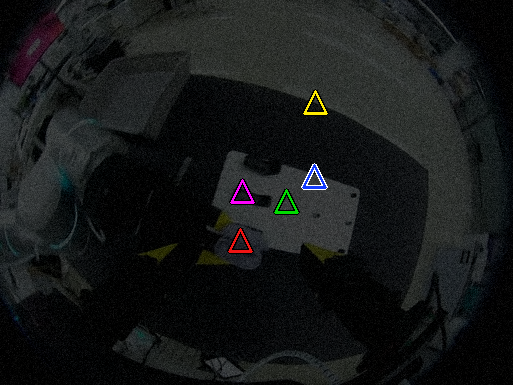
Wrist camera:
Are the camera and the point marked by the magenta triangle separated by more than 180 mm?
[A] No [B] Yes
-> [B] Yes
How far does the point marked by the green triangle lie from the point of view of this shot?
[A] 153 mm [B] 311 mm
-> [B] 311 mm
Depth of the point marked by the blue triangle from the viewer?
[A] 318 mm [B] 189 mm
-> [A] 318 mm
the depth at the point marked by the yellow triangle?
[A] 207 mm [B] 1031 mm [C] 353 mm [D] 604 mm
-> [C] 353 mm
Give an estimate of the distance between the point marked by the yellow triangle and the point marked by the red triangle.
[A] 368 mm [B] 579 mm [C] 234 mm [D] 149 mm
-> [A] 368 mm
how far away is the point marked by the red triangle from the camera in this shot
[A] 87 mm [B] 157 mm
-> [B] 157 mm
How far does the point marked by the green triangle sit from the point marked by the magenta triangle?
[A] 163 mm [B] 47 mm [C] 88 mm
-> [C] 88 mm
